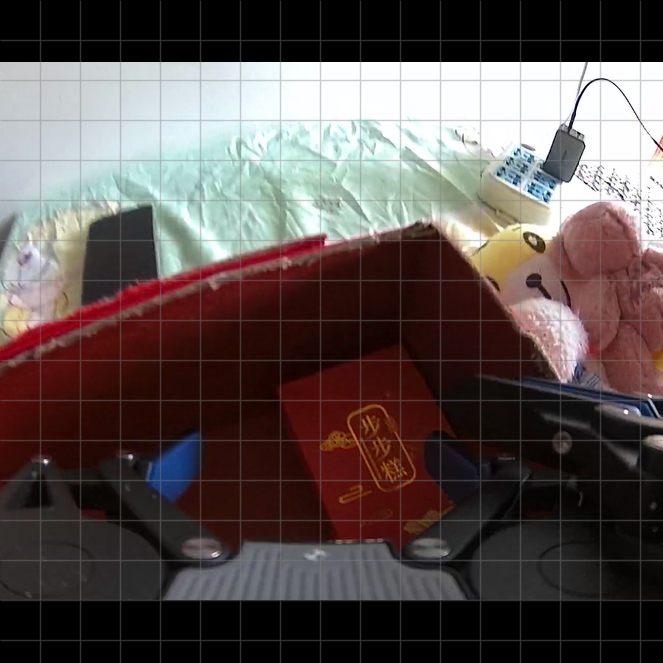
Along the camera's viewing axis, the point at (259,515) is 20.1 cm out.
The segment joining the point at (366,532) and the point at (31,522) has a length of 15.6 cm.
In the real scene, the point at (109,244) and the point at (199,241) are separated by 9.8 cm, point to point.
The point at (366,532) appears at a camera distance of 17.4 cm.
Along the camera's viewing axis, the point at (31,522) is 5.3 cm out.
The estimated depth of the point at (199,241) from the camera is 36.5 cm.
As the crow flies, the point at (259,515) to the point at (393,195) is 36.0 cm.
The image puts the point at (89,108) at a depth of 35.8 cm.
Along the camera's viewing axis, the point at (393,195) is 42.5 cm out.
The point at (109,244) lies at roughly 34.7 cm from the camera.
